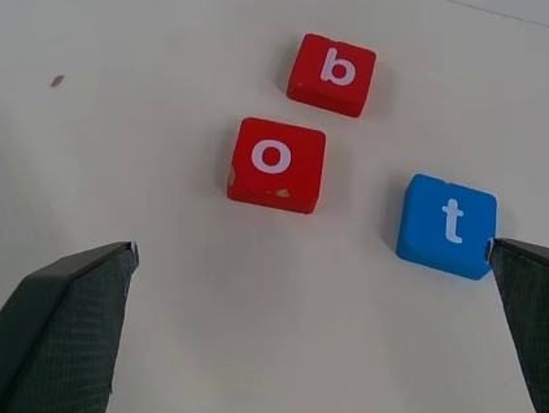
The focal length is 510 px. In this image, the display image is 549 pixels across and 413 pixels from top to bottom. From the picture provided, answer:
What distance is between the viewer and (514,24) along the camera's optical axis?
0.269 meters

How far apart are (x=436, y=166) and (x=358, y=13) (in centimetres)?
9.6

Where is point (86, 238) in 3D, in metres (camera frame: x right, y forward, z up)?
(-0.067, 0.185, -0.011)

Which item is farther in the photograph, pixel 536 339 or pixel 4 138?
pixel 4 138

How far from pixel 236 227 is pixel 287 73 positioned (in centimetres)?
8.2

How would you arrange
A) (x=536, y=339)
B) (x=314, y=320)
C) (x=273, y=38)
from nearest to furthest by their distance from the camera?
(x=536, y=339), (x=314, y=320), (x=273, y=38)

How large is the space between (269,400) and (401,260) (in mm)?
73

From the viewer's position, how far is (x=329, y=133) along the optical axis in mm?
219

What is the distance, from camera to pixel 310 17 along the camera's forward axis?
256mm

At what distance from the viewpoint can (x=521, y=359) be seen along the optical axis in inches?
3.51

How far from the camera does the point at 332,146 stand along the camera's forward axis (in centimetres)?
21.7

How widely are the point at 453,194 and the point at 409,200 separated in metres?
0.018

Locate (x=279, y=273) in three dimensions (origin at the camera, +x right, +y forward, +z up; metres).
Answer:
(0.002, 0.187, -0.024)

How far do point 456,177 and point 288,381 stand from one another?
110 mm

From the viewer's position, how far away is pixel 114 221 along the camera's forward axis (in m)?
0.189

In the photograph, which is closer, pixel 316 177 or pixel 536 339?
pixel 536 339

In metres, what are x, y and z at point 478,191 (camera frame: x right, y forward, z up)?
(0.080, 0.198, 0.006)

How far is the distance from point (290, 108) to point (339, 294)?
0.280 ft

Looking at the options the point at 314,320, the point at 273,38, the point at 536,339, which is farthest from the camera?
the point at 273,38

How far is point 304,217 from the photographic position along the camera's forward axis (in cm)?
20.0

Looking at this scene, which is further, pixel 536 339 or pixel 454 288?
pixel 454 288

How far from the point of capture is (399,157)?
0.217m

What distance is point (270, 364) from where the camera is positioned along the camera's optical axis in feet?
0.555
